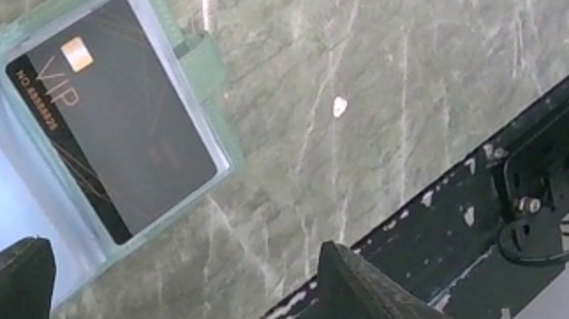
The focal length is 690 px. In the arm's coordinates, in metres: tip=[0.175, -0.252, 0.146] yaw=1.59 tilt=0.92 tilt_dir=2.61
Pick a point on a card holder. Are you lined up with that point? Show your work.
Card holder: pixel (74, 129)
Going straight down, the gripper lands at: (217, 260)
Gap right in the image ≈ 0.020 m, ignoring height (the point only appears left of the landing spot because of the viewpoint)
Gap up in the image ≈ 0.022 m
Image right, in the arm's axes = (cos(yaw), sin(yaw)) = (cos(1.59), sin(1.59)) = (-0.019, 1.000)
Image up, in the arm's axes = (-sin(yaw), cos(yaw)) = (-1.000, -0.019)
Move = gap right × image right + gap up × image up = 0.020 × (-0.019, 1.000) + 0.022 × (-1.000, -0.019) = (-0.022, 0.020) m
New position = tip + move = (0.175, -0.252) + (-0.022, 0.020) = (0.153, -0.232) m
Distance to move = √((-0.022)² + 0.020²) = 0.030 m
Lined up (within 0.02 m)? 0.030 ≥ 0.02, so no
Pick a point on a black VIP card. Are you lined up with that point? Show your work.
Black VIP card: pixel (97, 89)
Going straight down, the gripper lands at: (217, 260)
Gap right in the image ≈ 0.030 m, ignoring height (the point only appears left of the landing spot because of the viewpoint)
Gap up in the image ≈ 0.036 m
Image right, in the arm's axes = (cos(yaw), sin(yaw)) = (cos(1.59), sin(1.59)) = (-0.019, 1.000)
Image up, in the arm's axes = (-sin(yaw), cos(yaw)) = (-1.000, -0.019)
Move = gap right × image right + gap up × image up = 0.030 × (-0.019, 1.000) + 0.036 × (-1.000, -0.019) = (-0.037, 0.029) m
New position = tip + move = (0.175, -0.252) + (-0.037, 0.029) = (0.138, -0.223) m
Distance to move = √((-0.037)² + 0.029²) = 0.047 m
Lined up (within 0.02 m)? 0.047 ≥ 0.02, so no
